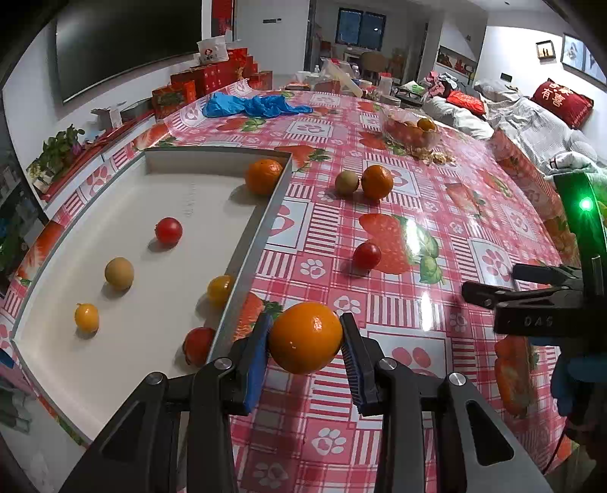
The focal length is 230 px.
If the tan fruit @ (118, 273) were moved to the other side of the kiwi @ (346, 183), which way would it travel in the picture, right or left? right
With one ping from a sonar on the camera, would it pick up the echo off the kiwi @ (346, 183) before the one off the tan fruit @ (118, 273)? no
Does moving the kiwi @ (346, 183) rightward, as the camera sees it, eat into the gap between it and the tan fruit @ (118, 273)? no
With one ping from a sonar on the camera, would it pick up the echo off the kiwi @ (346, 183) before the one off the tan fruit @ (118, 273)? no
